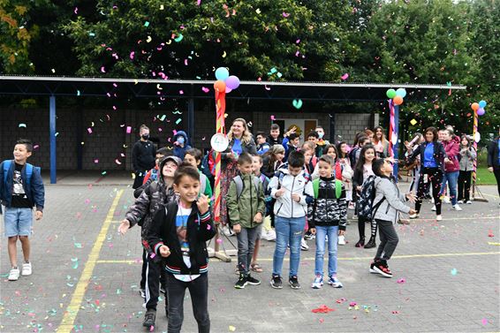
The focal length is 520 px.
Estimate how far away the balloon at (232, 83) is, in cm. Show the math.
Edge pixels: (225, 82), (240, 82)
Real size ≈ 25.0 cm
Apparent size = 240 − 225 = 15 px
Depth = focal length × real size / apparent size = 520 × 25.0 / 15 = 866.7 cm
